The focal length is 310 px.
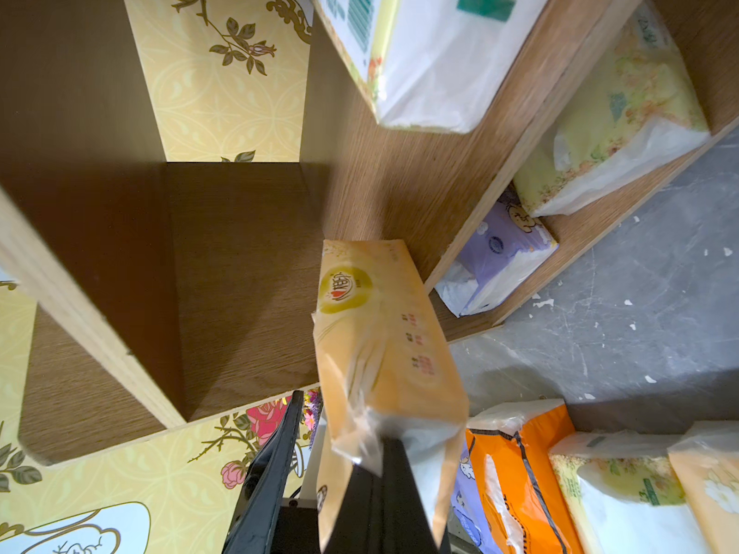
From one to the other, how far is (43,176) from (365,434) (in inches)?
4.19

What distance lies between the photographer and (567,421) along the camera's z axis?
28.6 centimetres

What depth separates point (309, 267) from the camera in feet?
1.028

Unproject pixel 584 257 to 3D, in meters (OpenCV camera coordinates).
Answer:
(0.185, -0.016, 0.265)

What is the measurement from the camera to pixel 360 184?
246 millimetres

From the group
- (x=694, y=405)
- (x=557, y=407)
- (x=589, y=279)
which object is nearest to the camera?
(x=694, y=405)

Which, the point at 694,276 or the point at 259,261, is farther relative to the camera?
the point at 259,261

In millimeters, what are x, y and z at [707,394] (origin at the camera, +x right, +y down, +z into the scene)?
(227, 74, 203)

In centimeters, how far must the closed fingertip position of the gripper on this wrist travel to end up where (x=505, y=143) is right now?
11.6

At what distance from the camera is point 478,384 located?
40.0cm

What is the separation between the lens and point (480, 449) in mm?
303

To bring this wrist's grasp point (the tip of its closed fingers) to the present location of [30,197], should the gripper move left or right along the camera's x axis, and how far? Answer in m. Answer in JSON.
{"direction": "left", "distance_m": 0.083}

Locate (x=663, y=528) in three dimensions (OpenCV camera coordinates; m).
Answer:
(0.174, 0.139, 0.179)

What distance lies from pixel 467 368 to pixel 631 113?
1.044 feet

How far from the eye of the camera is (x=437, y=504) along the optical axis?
0.093 metres

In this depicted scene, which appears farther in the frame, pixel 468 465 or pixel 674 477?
pixel 468 465

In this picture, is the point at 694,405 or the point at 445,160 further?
the point at 694,405

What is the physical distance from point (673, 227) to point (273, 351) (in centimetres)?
30.6

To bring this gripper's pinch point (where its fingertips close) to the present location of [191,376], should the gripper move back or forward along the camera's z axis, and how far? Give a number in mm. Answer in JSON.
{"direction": "forward", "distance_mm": 137}

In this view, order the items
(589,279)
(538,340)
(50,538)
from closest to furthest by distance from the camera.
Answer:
(589,279)
(538,340)
(50,538)

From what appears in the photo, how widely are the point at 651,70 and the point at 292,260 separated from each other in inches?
11.18

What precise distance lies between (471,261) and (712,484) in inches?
7.37

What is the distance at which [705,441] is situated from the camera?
0.580 feet

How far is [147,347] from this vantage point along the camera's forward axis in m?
0.151

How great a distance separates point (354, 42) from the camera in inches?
4.16

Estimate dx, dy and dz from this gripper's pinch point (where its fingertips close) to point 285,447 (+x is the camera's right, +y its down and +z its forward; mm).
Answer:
(-47, 34, 72)

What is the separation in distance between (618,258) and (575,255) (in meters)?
0.030
